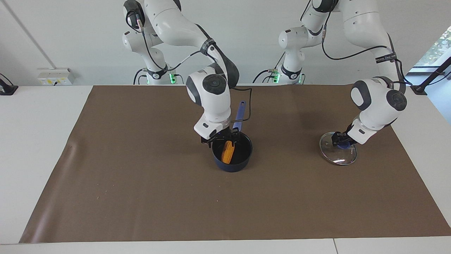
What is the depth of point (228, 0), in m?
1.470
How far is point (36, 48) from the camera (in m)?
1.681
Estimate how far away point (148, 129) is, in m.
1.056
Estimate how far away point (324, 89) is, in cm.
123.8
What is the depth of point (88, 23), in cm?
154.7
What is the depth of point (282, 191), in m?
0.891
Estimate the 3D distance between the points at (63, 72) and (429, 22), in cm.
297.5
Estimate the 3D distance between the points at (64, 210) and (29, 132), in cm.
47.6
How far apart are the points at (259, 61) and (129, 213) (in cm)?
154.7
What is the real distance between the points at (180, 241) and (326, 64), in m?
1.860
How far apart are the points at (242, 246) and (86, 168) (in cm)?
71.7
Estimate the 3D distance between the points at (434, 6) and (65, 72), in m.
2.927
